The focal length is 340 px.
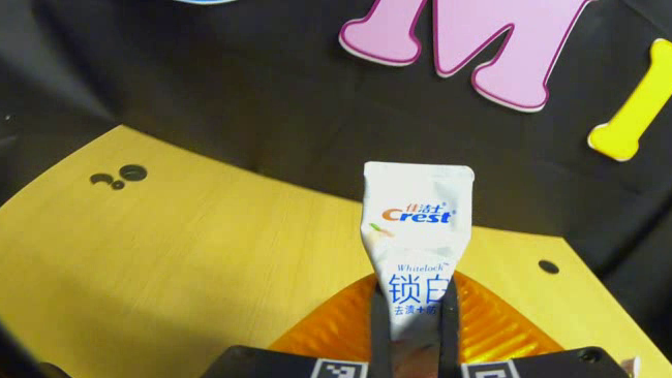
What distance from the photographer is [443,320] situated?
104 mm

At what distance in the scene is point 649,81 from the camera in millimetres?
374

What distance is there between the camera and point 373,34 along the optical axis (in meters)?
0.413

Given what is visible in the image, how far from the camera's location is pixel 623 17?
322 millimetres

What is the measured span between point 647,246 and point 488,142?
669 mm

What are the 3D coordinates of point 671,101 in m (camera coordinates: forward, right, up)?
(0.386, 0.666, 0.169)

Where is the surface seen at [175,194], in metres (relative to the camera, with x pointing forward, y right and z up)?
(0.503, -0.267, -0.022)

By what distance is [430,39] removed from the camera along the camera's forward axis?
411 millimetres

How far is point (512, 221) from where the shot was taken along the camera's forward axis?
0.642 m

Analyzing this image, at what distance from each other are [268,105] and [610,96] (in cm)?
61.1

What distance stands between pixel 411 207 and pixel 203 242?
0.395 m

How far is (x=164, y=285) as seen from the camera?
36.1 centimetres

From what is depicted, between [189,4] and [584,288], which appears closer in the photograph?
[189,4]

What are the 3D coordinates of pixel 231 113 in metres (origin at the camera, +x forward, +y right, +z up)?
(0.539, -0.186, 0.138)

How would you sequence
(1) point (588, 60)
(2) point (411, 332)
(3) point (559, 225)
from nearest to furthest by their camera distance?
1. (2) point (411, 332)
2. (1) point (588, 60)
3. (3) point (559, 225)

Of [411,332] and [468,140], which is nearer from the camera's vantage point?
[411,332]

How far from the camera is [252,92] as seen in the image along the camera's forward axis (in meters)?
0.505

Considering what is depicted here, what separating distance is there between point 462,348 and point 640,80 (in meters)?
0.655

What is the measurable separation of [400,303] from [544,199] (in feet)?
2.049

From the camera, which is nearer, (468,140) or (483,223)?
(468,140)

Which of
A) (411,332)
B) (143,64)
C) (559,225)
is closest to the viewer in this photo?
(411,332)

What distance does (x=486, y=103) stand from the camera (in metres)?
0.472

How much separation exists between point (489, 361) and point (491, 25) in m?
0.480
